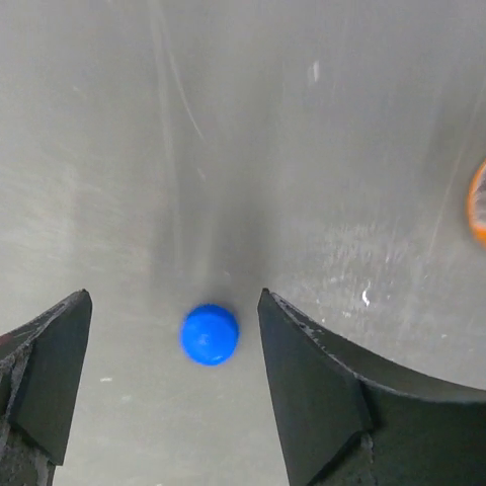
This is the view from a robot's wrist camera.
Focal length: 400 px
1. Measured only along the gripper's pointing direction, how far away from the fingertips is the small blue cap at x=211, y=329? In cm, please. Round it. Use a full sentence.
The approach-axis offset between the TCP and the small blue cap at x=211, y=329 is 2 centimetres.
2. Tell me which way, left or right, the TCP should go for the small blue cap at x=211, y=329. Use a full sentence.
To center on the small blue cap at x=211, y=329, the arm must translate right.
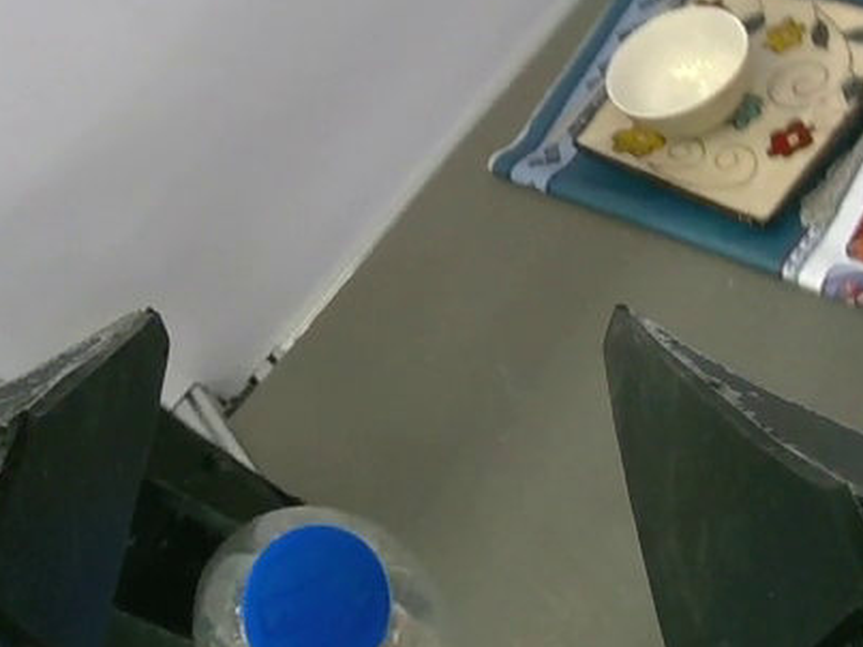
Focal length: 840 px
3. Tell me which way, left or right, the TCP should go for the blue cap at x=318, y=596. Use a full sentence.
To center on the blue cap at x=318, y=596, the arm must translate left.
